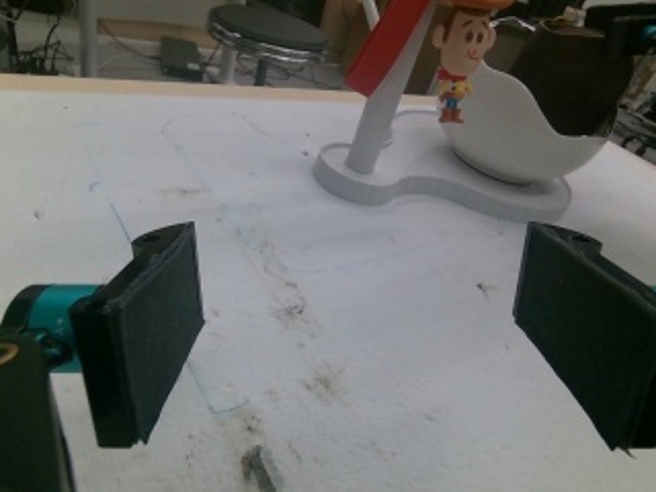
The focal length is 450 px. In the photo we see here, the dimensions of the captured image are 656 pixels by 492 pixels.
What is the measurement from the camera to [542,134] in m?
0.304

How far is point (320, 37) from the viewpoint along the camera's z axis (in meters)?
1.151

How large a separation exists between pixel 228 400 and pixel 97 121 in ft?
0.708

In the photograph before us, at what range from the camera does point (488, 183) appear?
1.148ft

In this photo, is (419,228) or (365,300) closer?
(365,300)

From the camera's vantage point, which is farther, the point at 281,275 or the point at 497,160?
the point at 497,160

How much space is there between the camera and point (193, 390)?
0.157 m

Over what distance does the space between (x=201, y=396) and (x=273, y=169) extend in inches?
6.99

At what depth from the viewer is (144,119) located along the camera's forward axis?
11.89 inches

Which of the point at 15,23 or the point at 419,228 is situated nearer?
the point at 419,228

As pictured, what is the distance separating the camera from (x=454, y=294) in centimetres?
24.8

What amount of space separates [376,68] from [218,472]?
21.4cm

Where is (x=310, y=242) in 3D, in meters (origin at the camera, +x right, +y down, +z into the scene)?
(-0.010, -0.002, 0.246)

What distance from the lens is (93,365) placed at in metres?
0.067

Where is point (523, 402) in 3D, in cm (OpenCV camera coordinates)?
(8.7, 7.0, 19.9)

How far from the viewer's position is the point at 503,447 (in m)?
0.177

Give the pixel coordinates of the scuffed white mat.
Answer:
(275, 308)
